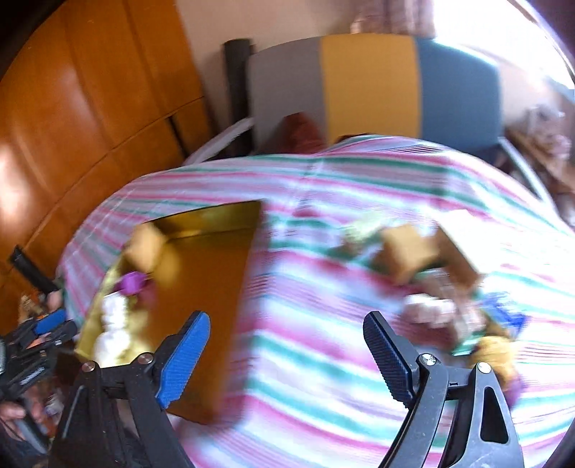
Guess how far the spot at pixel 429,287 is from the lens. 20.3 cm.
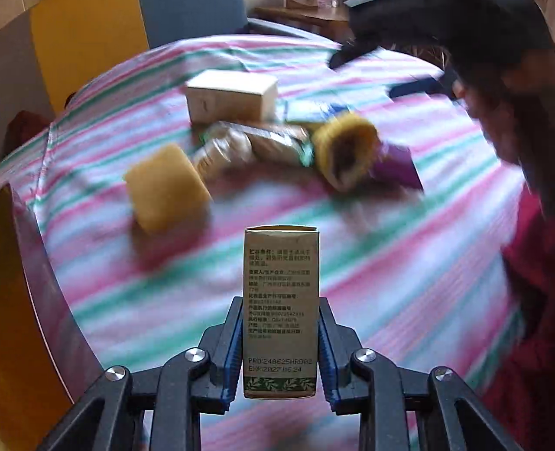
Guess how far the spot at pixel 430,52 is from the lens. 129.7 cm.
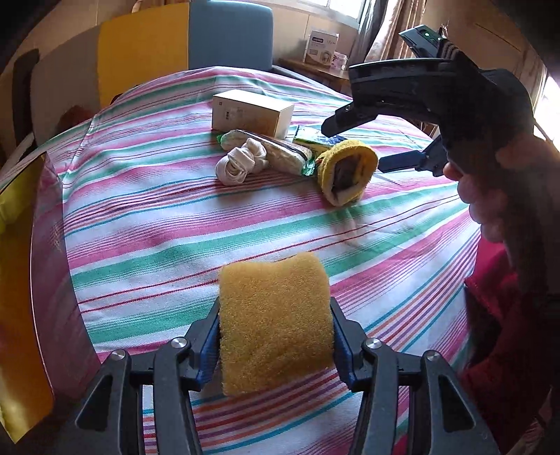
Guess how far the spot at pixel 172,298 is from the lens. 12.2 cm.
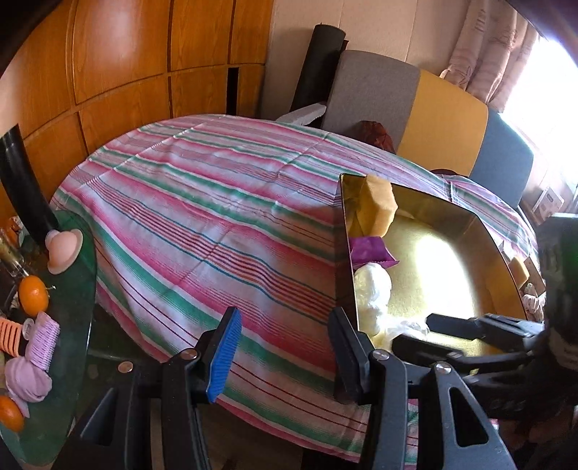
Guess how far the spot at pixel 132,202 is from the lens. 28.5 cm.
